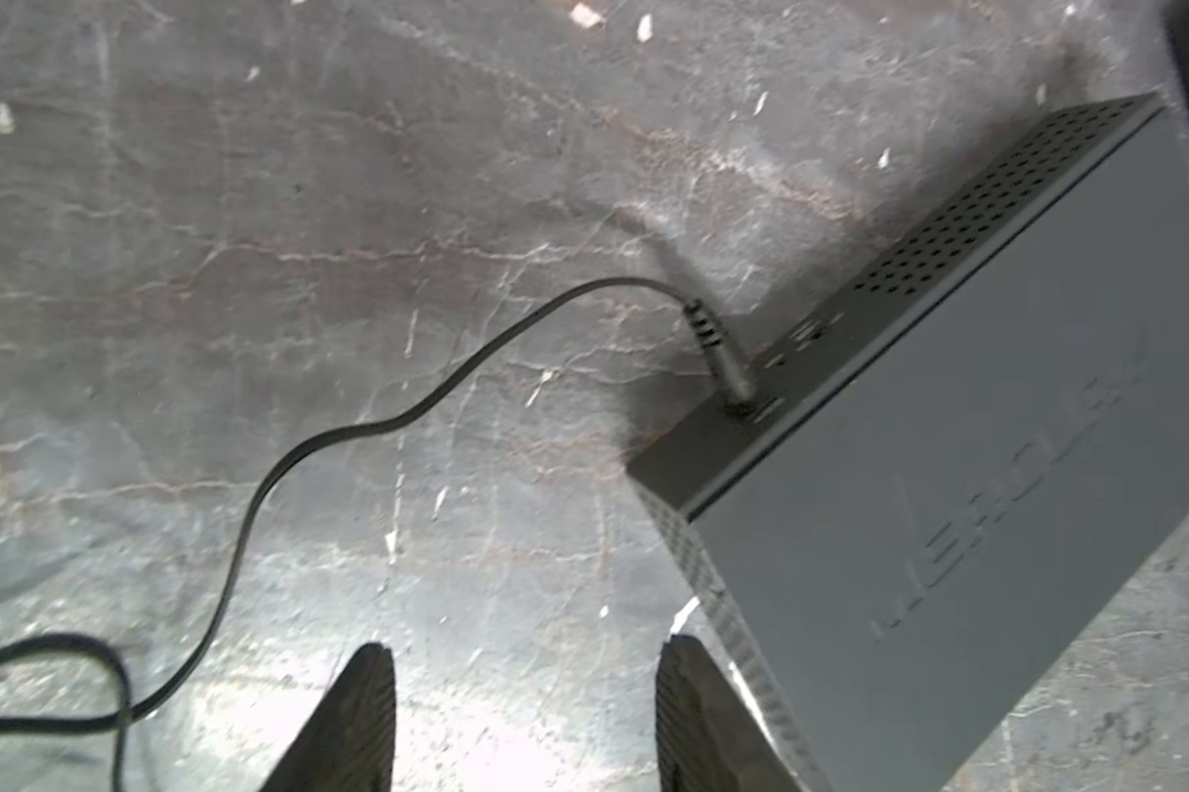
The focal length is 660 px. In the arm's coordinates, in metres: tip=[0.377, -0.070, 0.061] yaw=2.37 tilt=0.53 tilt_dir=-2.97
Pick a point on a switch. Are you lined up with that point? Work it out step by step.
Switch: pixel (960, 486)
Going straight down, the gripper lands at: (444, 552)
Offset right in the picture: about 0.118 m
Offset up in the picture: about 0.010 m
Picture right, in the arm's axes = (cos(yaw), sin(yaw)) = (cos(2.37), sin(2.37)) = (-0.717, 0.697)
Picture up, in the arm's axes = (-sin(yaw), cos(yaw)) = (-0.697, -0.717)
Move = offset right * picture right + offset up * picture up = 0.118 * (-0.717, 0.697) + 0.010 * (-0.697, -0.717) = (-0.092, 0.075) m
Goal = tip + move = (0.377, -0.070) + (-0.092, 0.075) = (0.285, 0.005) m
Length of the move = sqrt((-0.092)^2 + 0.075^2) = 0.119 m
Lined up (within 0.02 m)? 0.119 >= 0.02, so no
